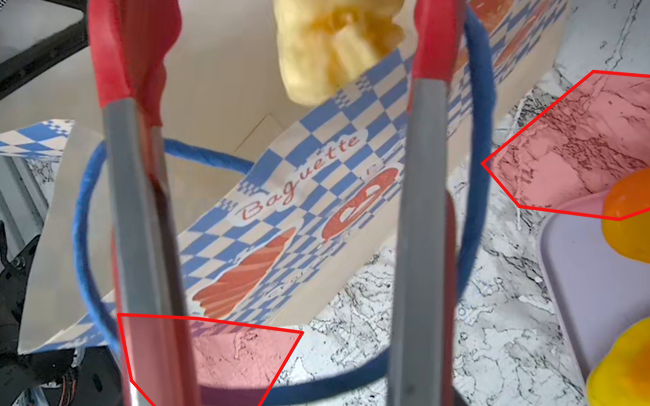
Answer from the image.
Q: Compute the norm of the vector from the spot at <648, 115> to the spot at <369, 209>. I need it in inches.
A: 9.5
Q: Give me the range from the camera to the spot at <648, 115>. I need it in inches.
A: 14.6
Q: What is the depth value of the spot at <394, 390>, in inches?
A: 3.1
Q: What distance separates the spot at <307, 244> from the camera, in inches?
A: 9.7
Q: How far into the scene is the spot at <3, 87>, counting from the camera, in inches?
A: 7.4
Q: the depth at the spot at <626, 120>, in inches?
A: 14.7
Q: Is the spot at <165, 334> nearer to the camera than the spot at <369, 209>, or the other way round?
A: spot at <165, 334>
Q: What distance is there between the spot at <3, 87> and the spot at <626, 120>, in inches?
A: 15.7
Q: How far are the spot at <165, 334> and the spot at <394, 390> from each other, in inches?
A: 1.4
